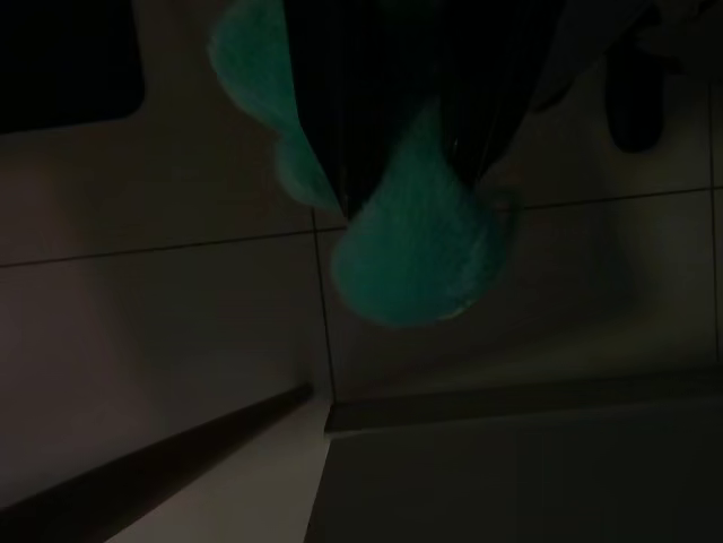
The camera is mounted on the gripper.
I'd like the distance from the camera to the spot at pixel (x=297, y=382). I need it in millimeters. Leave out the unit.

691

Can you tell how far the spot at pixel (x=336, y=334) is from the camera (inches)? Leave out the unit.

27.0

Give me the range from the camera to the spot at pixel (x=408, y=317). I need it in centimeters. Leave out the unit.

8.8

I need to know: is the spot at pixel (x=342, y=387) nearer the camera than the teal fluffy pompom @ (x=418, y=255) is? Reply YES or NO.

NO

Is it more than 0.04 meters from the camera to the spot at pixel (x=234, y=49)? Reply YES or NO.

YES

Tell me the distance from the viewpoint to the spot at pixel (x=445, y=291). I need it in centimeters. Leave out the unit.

8.4

